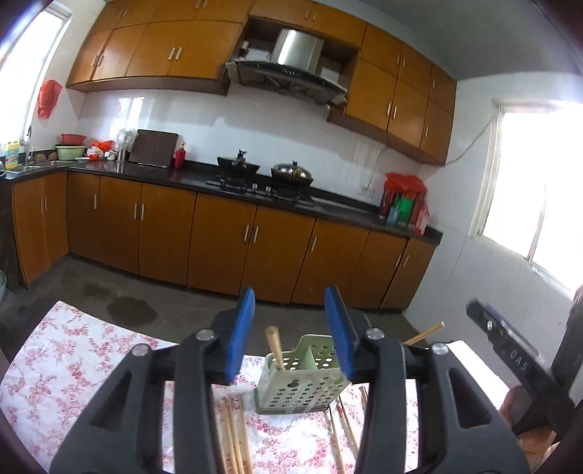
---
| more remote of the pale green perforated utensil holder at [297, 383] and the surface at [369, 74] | The surface at [369, 74] |
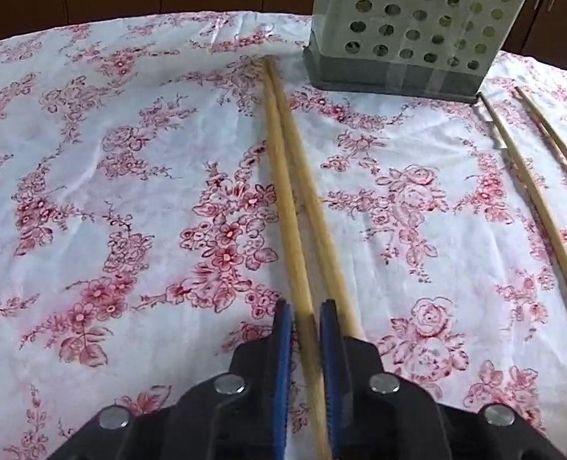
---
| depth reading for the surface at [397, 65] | 0.21 m |
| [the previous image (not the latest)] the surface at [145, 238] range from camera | 1.22 m |
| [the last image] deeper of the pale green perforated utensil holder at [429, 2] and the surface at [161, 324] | The pale green perforated utensil holder at [429, 2] |
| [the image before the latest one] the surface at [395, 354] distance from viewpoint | 0.07 m |
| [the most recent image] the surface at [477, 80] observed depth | 0.22 m |
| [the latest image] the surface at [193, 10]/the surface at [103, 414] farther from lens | The surface at [193, 10] |
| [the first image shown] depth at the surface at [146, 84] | 1.21 m |
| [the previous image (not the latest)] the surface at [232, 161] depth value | 1.32 m |
